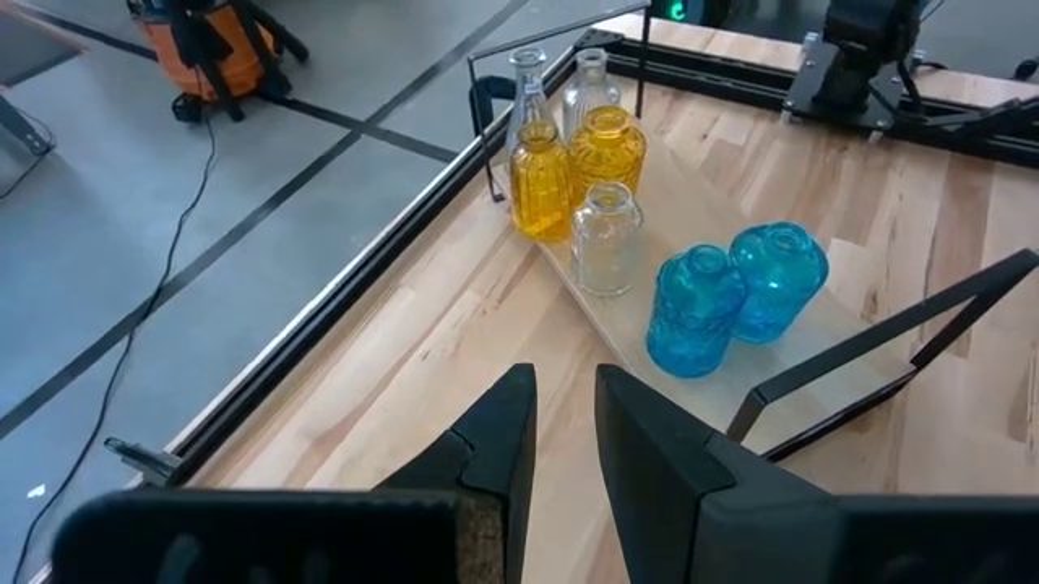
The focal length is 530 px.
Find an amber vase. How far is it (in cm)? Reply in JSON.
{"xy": [607, 143], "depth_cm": 47.3}
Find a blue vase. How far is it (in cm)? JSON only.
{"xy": [702, 291], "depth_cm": 35.6}
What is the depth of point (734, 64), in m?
0.750
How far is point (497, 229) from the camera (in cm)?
60.6
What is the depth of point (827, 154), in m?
0.637
